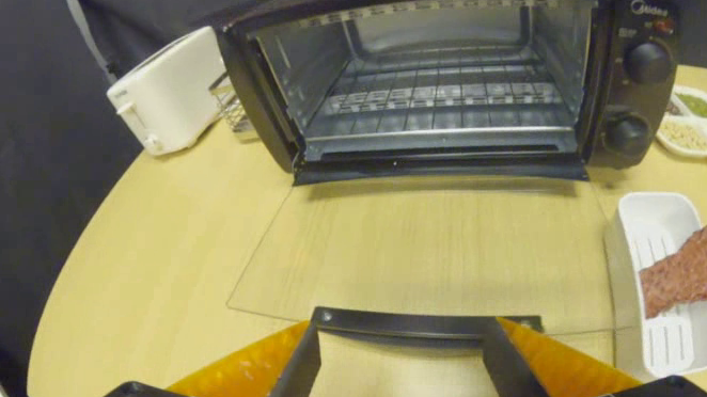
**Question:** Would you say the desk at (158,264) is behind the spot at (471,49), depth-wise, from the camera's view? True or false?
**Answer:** False.

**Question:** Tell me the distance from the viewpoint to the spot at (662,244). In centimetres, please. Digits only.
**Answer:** 17.8

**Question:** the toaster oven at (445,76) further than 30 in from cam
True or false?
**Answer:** False.

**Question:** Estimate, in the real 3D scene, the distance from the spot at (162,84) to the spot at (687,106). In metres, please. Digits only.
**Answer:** 0.738

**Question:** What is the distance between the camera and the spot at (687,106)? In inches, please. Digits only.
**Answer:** 10.5

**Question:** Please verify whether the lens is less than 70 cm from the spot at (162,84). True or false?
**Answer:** True.

